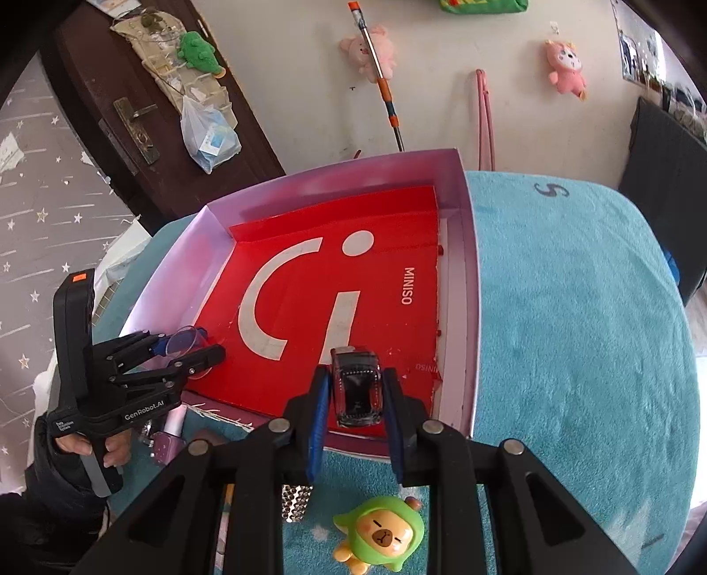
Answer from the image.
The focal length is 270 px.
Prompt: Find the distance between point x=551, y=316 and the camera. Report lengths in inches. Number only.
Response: 6.1

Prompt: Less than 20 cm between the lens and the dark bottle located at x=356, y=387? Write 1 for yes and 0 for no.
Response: 1

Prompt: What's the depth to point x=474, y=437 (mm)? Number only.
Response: 132

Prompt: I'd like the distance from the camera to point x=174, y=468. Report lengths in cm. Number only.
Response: 5.1

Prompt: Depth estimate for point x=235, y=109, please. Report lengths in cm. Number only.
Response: 91.4

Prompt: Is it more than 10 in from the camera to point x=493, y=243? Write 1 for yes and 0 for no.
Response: 0

